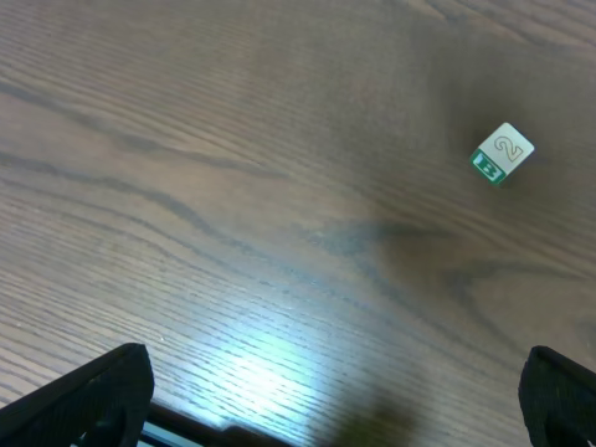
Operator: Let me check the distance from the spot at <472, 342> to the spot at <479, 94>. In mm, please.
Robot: 201 millimetres
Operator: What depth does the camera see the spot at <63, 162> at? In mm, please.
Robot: 366 millimetres
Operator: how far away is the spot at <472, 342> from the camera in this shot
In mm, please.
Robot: 292 millimetres
